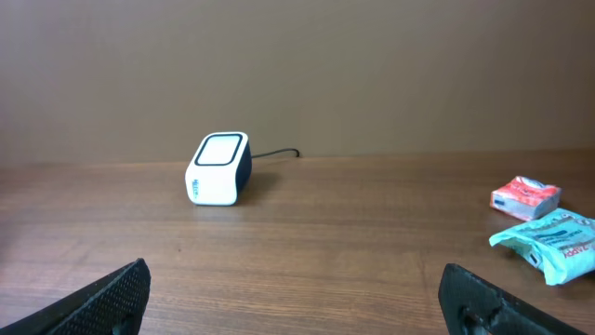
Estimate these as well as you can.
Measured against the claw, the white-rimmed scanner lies left.
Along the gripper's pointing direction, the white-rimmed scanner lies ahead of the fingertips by three hundred sixty-six millimetres.
